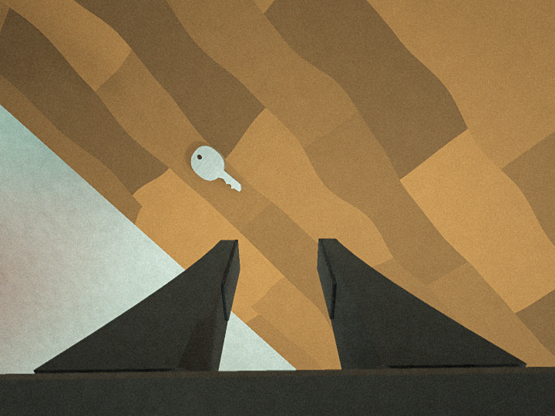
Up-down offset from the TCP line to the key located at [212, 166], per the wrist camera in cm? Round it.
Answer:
up: 2 cm
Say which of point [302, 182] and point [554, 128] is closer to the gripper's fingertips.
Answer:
point [302, 182]
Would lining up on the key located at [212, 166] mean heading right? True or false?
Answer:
false
